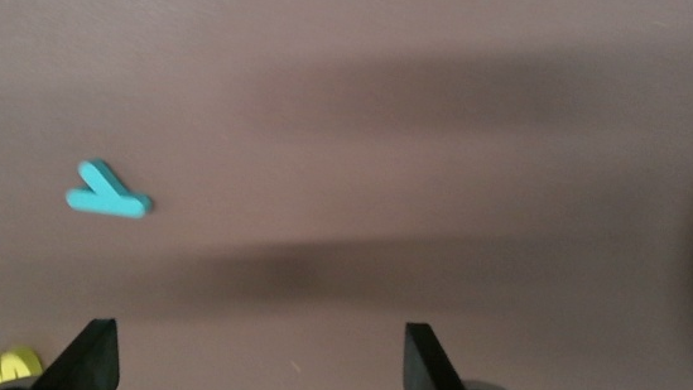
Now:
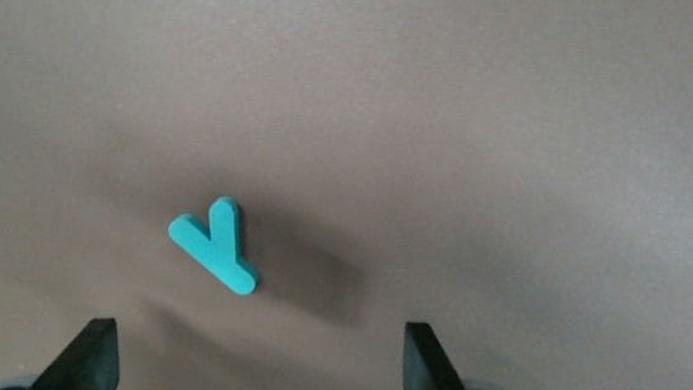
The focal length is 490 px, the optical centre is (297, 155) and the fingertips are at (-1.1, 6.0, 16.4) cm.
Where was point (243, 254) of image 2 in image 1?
[127, 189]
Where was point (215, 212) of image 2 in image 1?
[86, 175]
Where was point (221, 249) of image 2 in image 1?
[108, 196]
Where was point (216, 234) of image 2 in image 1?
[97, 188]
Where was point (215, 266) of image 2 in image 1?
[112, 209]
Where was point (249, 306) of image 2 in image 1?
[152, 222]
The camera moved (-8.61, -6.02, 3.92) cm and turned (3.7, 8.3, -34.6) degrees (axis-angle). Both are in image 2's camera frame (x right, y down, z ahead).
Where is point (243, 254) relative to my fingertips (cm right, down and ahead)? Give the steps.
Same point in image 1: (127, 189)
Lens distortion: small
With the camera's turn undone = (127, 189) rotated by (-3.7, -8.3, 34.6) degrees = (49, 91)
Disparity in x = 49 - 243 = -194 px
Pixels from centre = 49 - 297 = -248 px
Depth = (focal length * move right - pixels from centre * move ahead) / disparity = (490 * (-8.61) - (-248) * 3.92) / (-194) = (-4218.9 - (-972.16)) / (-194) = -3246.74 / (-194) = 16.7 cm
Right of the camera = (x - centre x) * depth / focal length = (243 - 297) * 16.7 / 490 = -1.8 cm
Down from the camera = (y - centre y) * depth / focal length = (254 - 155) * 16.7 / 490 = 3.4 cm
From the fingertips = (right, down, depth) - fingertips = (-1.8, 3.4, 16.7) - (-1.1, 6.0, 16.4) = (-0.7, -2.6, 0.3) cm
Between the fingers? no
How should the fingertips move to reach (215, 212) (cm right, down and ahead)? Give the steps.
Same point in image 1: (86, 175)
Lens distortion: small
With the camera's turn undone = (86, 175) rotated by (-3.7, -8.3, 34.6) degrees = (20, 53)
Disparity in x = 20 - 215 = -195 px
Pixels from centre = 20 - 297 = -277 px
Depth = (focal length * move right - pixels from centre * move ahead) / disparity = (490 * (-8.61) - (-277) * 3.92) / (-195) = (-4218.9 - (-1085.84)) / (-195) = -3133.06 / (-195) = 16.1 cm
Right of the camera = (x - centre x) * depth / focal length = (215 - 297) * 16.1 / 490 = -2.7 cm
Down from the camera = (y - centre y) * depth / focal length = (212 - 155) * 16.1 / 490 = 1.9 cm
From the fingertips = (right, down, depth) - fingertips = (-2.7, 1.9, 16.1) - (-1.1, 6.0, 16.4) = (-1.6, -4.1, -0.3) cm
Between the fingers? no
